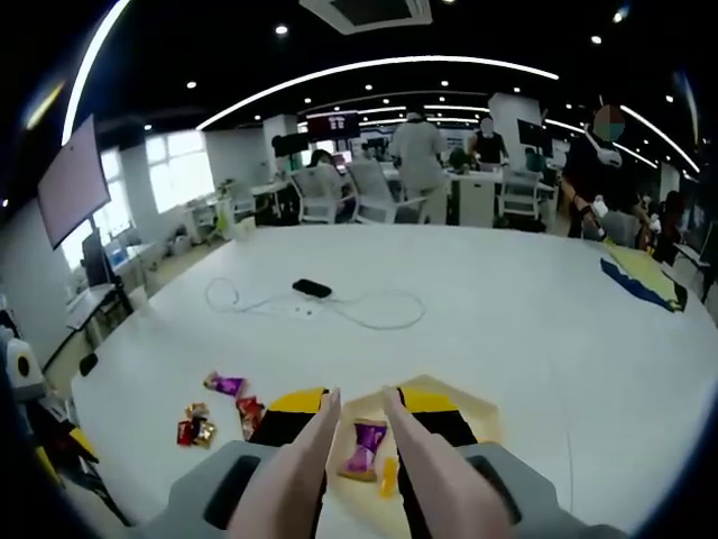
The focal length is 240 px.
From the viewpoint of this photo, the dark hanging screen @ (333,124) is 8 ft away.
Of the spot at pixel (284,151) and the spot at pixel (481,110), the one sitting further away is the spot at pixel (481,110).
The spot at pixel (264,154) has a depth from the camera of 18 ft.
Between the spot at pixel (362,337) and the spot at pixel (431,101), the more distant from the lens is the spot at pixel (431,101).
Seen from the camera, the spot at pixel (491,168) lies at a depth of 10 ft.
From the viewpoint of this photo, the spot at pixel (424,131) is 6 ft away.
